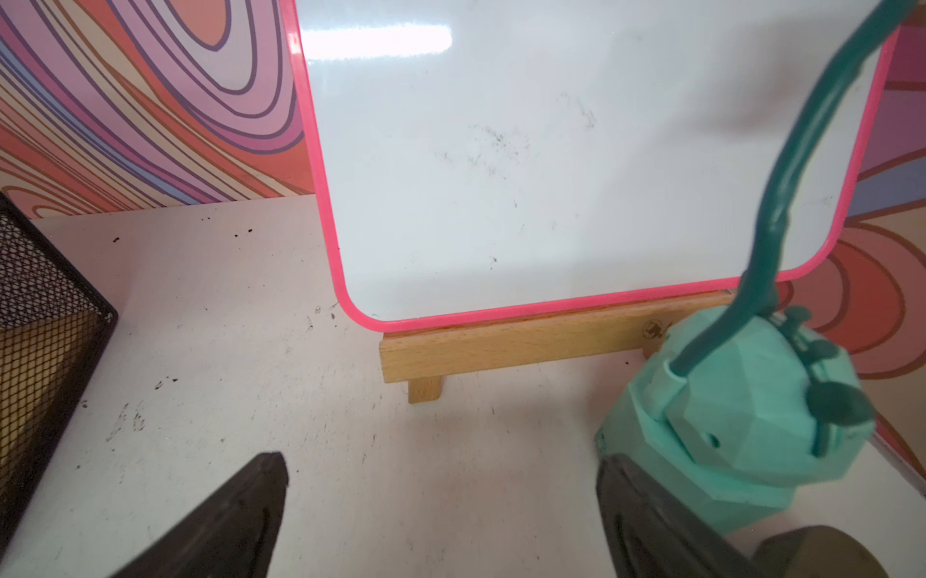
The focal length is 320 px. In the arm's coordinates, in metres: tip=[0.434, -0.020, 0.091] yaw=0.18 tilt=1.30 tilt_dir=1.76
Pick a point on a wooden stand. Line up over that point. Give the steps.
Wooden stand: at (526, 340)
Going straight down, the gripper lands at: (451, 547)
Offset right in the image ≈ 0.039 m
Offset up in the image ≈ 0.073 m
Image right, in the arm's axes = (cos(yaw), sin(yaw)) = (cos(0.18), sin(0.18)) = (0.984, 0.179)
Image up, in the arm's axes = (-sin(yaw), cos(yaw)) = (-0.179, 0.984)
Move = offset right × image right + offset up × image up = 0.039 × (0.984, 0.179) + 0.073 × (-0.179, 0.984) = (0.025, 0.079) m
Goal = tip + move = (0.434, -0.020) + (0.025, 0.079) = (0.459, 0.059) m
Distance to move = √(0.025² + 0.079²) = 0.083 m
Already lined up (within 0.02 m)? 0.083 ≥ 0.02, so no
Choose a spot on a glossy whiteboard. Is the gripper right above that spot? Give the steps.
Glossy whiteboard: at (551, 150)
Going straight down, the gripper lands at: (451, 547)
Offset right in the image ≈ 0.050 m
Offset up in the image ≈ 0.127 m
Image right, in the arm's axes = (cos(yaw), sin(yaw)) = (cos(0.18), sin(0.18)) = (0.984, 0.179)
Image up, in the arm's axes = (-sin(yaw), cos(yaw)) = (-0.179, 0.984)
Move = offset right × image right + offset up × image up = 0.050 × (0.984, 0.179) + 0.127 × (-0.179, 0.984) = (0.026, 0.134) m
Goal = tip + move = (0.434, -0.020) + (0.026, 0.134) = (0.460, 0.114) m
Distance to move = √(0.026² + 0.134²) = 0.136 m
Lined up (within 0.02 m)? 0.136 ≥ 0.02, so no
